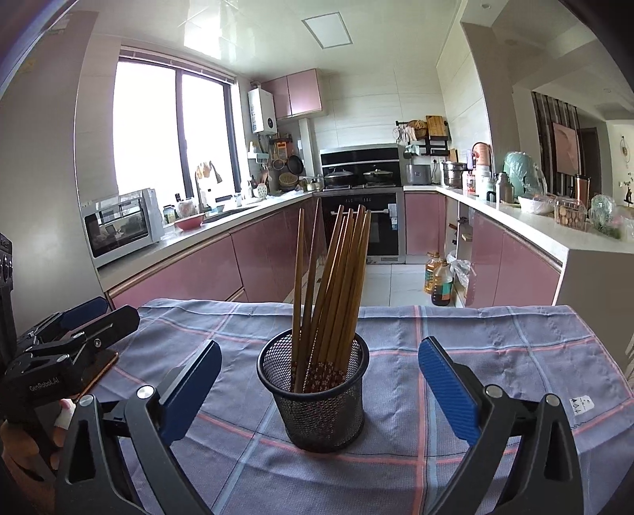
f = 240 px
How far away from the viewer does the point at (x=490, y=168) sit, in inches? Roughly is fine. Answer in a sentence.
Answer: The camera sees the point at (x=490, y=168) at a depth of 49 inches.
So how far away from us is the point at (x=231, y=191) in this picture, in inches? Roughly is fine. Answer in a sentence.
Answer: The z-distance from the camera to the point at (x=231, y=191) is 88 inches.
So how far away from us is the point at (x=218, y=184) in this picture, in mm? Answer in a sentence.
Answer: The point at (x=218, y=184) lies at roughly 1451 millimetres from the camera.
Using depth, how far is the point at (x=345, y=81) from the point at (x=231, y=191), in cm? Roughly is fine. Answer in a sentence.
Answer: In the real scene, the point at (x=345, y=81) and the point at (x=231, y=191) are separated by 186 centimetres, point to point.
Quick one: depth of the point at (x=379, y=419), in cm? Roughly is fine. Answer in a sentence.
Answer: The z-distance from the camera to the point at (x=379, y=419) is 21 centimetres.
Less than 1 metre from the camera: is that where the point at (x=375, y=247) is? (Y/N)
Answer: N
